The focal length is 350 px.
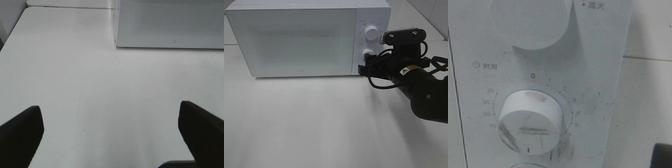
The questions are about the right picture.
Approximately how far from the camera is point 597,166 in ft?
0.778

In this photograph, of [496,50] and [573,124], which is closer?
[496,50]

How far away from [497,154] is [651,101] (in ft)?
0.742

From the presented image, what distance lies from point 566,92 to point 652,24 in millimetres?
397

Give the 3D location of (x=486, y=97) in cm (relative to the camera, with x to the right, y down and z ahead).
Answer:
(-4.3, 0.8, 20.9)

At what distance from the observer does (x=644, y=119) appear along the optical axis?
38.3 centimetres

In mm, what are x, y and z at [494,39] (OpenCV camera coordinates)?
(-35, -23, 185)

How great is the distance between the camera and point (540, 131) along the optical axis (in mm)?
198

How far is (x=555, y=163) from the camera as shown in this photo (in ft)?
0.781

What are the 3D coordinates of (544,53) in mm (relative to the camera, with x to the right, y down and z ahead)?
(-8, -16, 188)

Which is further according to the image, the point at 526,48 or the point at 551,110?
the point at 551,110

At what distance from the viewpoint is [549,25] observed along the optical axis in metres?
0.160

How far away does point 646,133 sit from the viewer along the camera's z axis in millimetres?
366

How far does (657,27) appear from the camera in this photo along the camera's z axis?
553mm

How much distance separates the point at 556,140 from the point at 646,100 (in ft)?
0.762

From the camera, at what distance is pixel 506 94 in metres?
0.206

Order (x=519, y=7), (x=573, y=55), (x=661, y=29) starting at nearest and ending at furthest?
(x=519, y=7), (x=573, y=55), (x=661, y=29)

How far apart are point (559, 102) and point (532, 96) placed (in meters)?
0.017

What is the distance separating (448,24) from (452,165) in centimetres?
11.1

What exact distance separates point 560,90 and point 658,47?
34.1 centimetres

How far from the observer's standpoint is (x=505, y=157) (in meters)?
0.238

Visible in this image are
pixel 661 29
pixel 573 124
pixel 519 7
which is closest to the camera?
pixel 519 7
